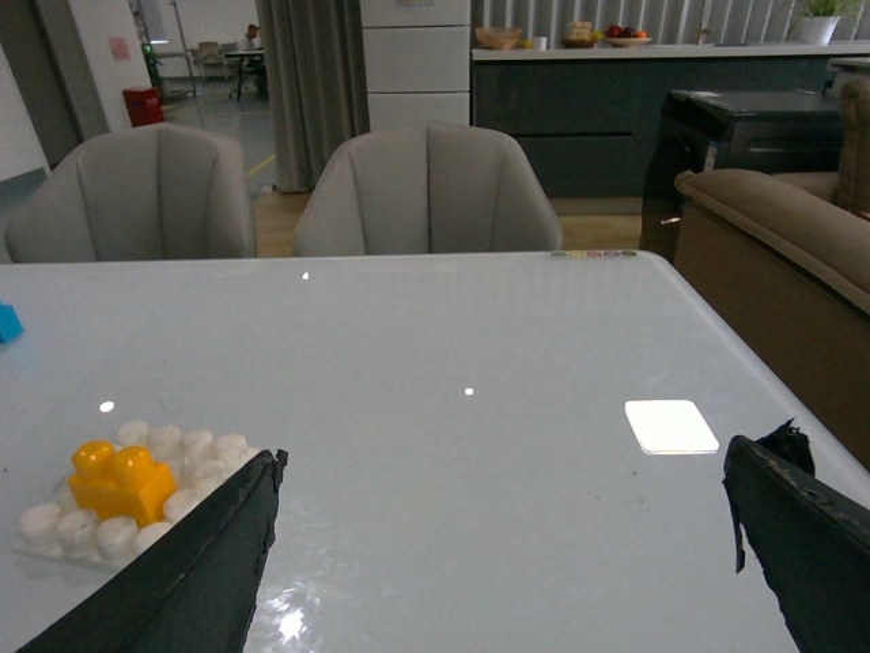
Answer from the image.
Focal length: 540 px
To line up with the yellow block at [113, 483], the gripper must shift left.
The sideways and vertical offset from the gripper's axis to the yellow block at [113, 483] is 23.9 centimeters to the left and 21.6 centimeters down.
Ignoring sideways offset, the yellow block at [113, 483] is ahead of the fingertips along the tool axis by 20.2 centimeters.
